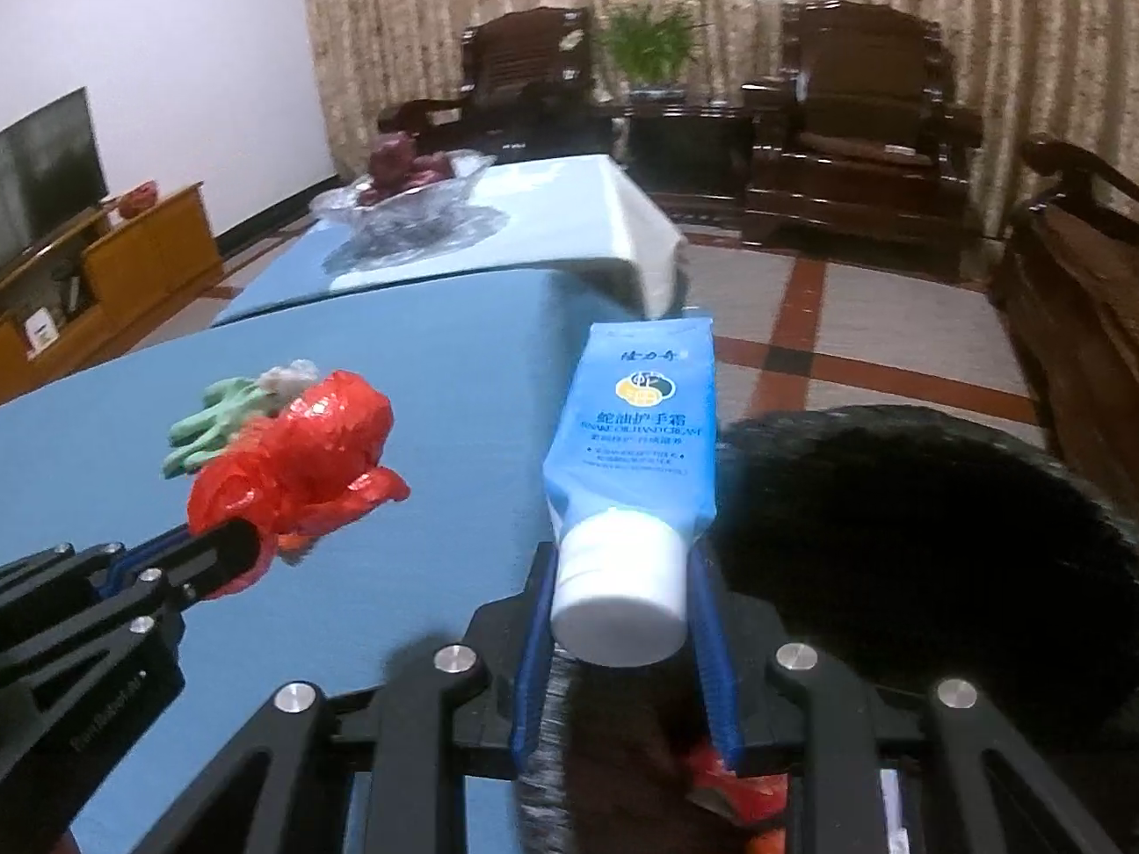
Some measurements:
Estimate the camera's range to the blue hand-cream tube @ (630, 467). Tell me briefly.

About 13.9 centimeters from the camera.

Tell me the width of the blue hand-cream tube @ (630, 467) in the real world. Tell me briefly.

Somewhere near 4.2 centimeters.

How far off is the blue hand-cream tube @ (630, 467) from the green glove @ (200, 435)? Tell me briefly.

Roughly 43.5 centimeters.

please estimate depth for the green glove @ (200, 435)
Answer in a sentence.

The depth is 36.6 centimeters.

